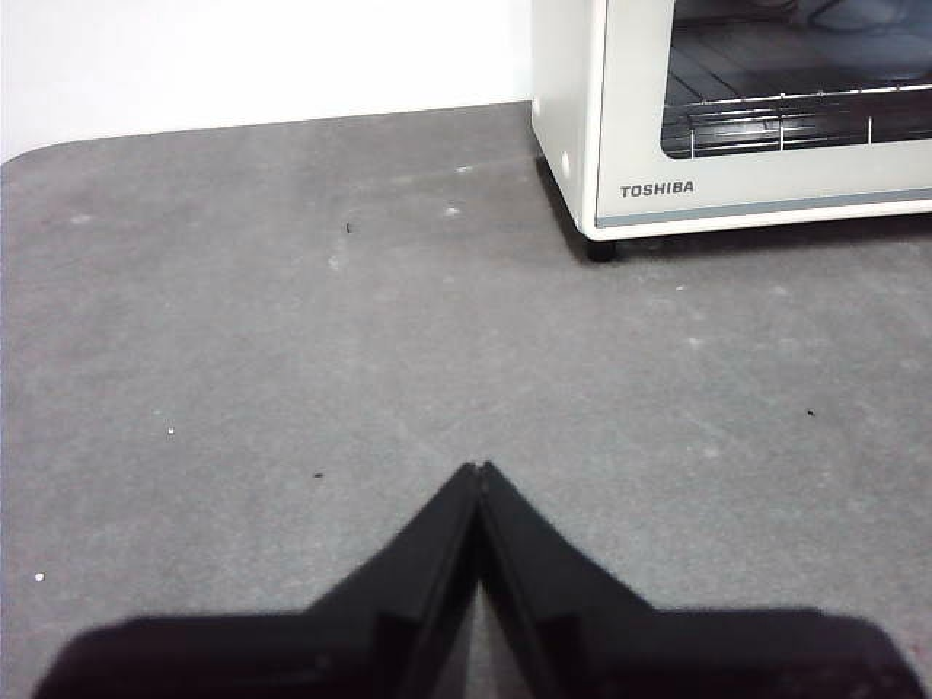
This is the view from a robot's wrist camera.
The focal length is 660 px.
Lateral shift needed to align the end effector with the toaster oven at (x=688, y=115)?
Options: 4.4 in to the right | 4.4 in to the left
4.4 in to the right
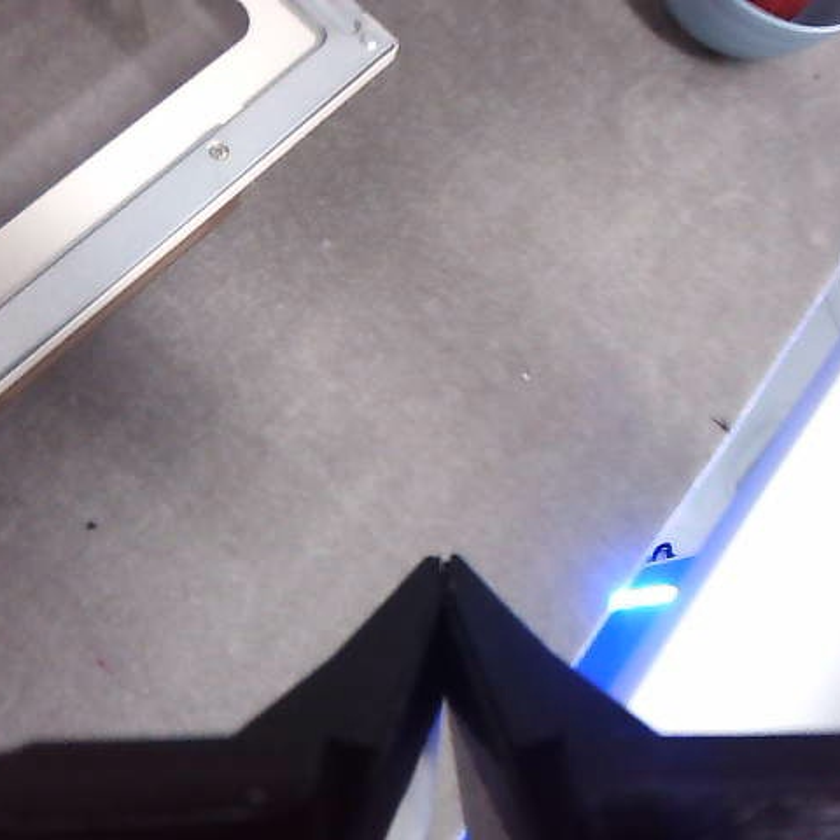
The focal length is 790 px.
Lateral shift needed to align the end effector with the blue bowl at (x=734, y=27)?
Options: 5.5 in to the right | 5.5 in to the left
5.5 in to the right
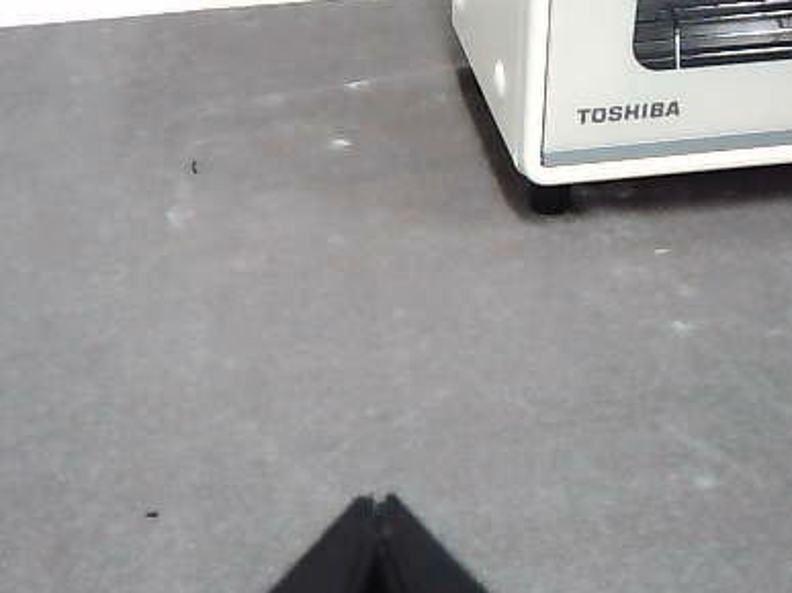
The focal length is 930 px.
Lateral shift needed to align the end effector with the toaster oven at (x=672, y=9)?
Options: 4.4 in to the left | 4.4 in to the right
4.4 in to the right
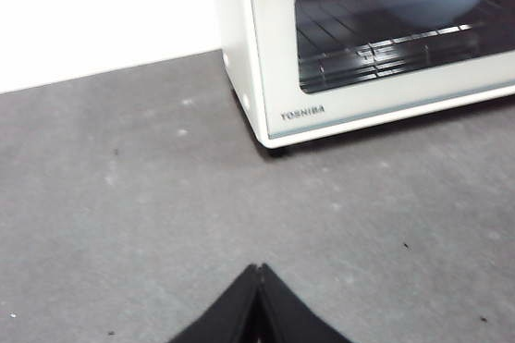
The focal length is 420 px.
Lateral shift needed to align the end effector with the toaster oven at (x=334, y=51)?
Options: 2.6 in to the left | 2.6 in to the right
2.6 in to the right
